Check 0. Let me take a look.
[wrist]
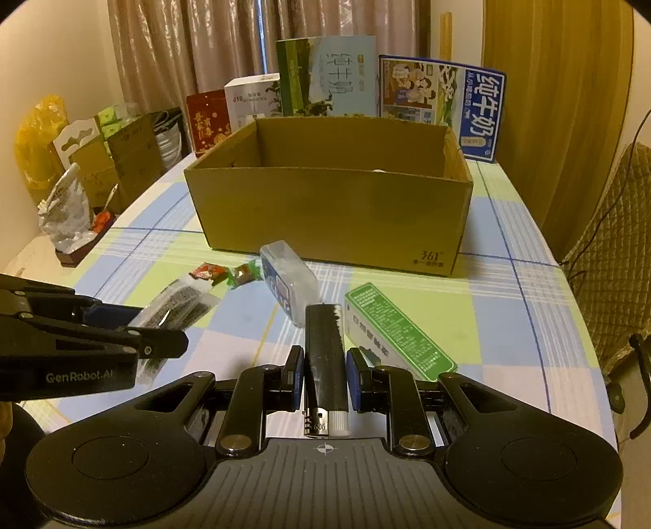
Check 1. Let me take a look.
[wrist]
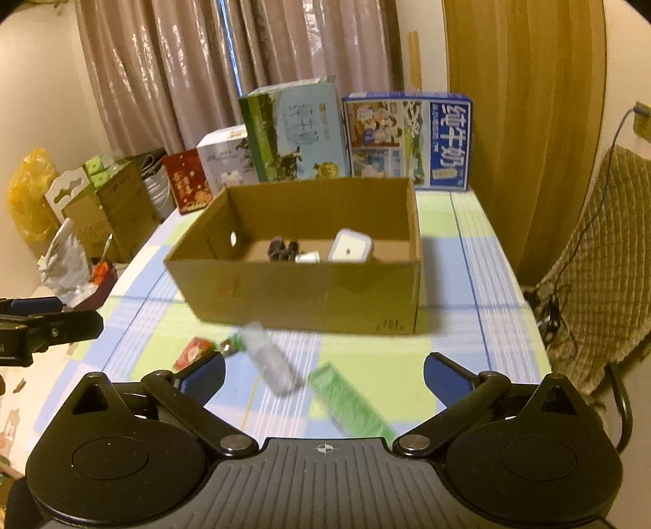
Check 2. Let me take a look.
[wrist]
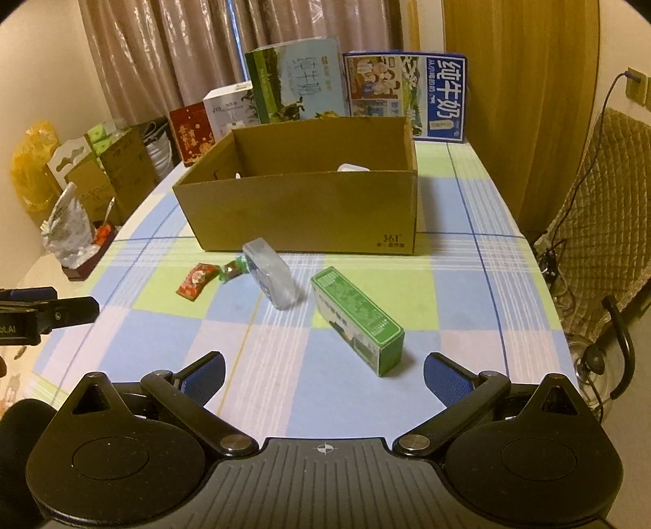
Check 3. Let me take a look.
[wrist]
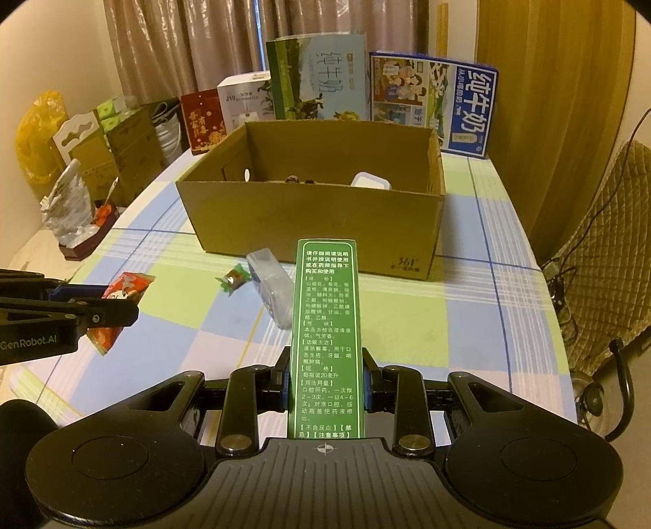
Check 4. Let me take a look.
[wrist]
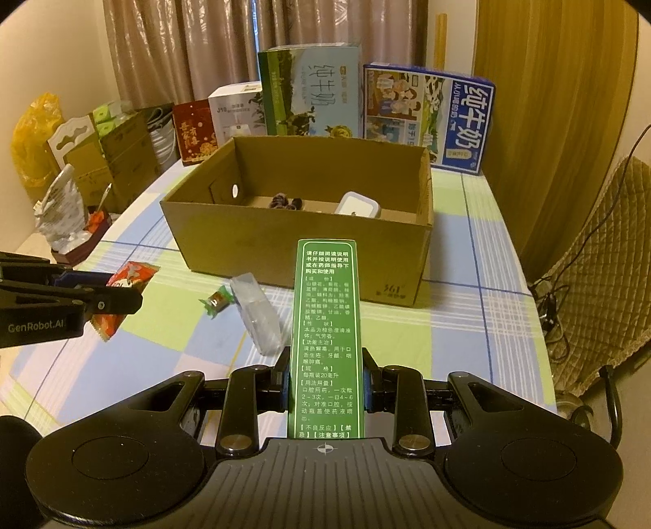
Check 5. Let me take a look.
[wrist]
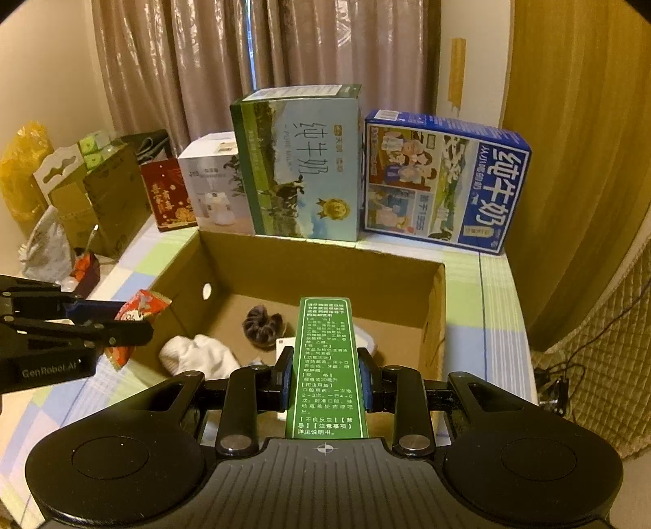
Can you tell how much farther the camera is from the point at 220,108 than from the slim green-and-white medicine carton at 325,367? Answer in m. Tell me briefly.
Estimated 1.218 m.

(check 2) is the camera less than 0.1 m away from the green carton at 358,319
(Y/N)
N

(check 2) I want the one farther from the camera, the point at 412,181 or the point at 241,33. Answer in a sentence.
I think the point at 241,33.

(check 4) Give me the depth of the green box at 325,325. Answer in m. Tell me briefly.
Roughly 0.122 m.

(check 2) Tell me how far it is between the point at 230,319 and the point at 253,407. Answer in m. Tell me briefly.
approx 0.130 m

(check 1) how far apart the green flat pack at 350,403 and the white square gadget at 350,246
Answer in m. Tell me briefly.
approx 0.268 m

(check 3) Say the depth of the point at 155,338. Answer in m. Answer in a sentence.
I'd say 0.351 m.

